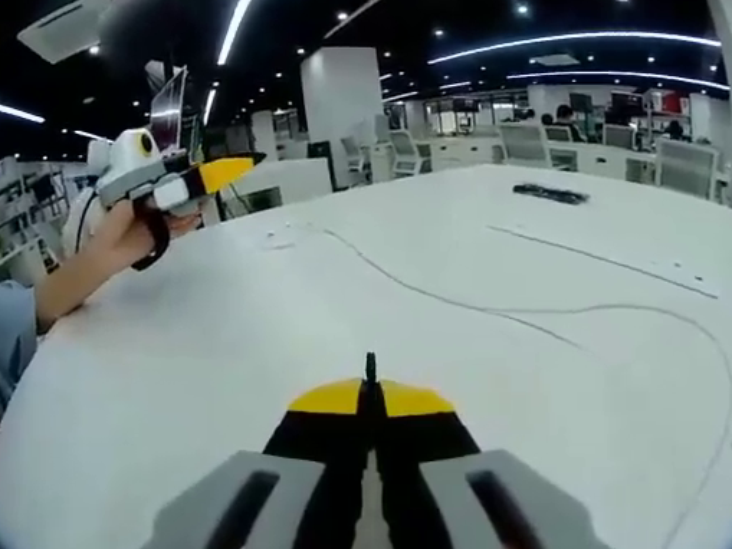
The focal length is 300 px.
the point at (304,367) observed depth - 186 millimetres
measured depth of the point at (120,252) - 265 millimetres
the point at (166,127) distance from viewpoint - 698 millimetres
larger camera distance the point at (422,220) or the point at (538,358) - the point at (422,220)
the point at (304,367) / the point at (538,358) distance - 146 millimetres
the point at (430,69) depth - 5041 millimetres
the point at (429,95) observed depth - 5342 millimetres
true distance the point at (120,252) to the point at (429,95) - 6432 millimetres
